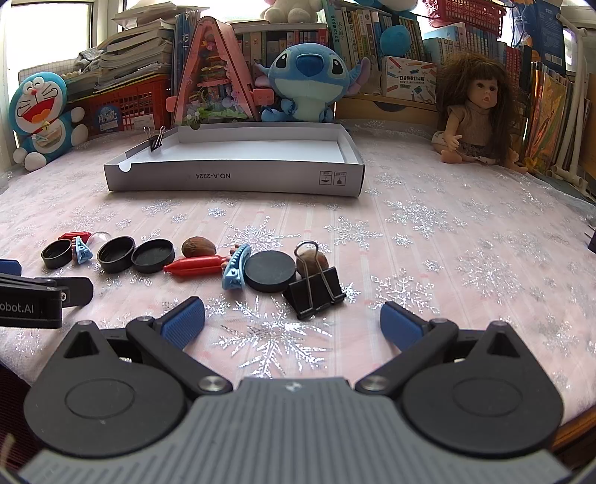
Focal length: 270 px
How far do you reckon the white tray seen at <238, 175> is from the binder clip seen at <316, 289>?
Roughly 0.158 m
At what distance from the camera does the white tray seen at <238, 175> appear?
Roughly 0.270 m
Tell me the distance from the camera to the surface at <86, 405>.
Roughly 0.039 m
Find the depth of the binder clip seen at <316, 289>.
Roughly 0.162 m
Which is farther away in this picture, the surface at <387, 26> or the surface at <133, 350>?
The surface at <387, 26>
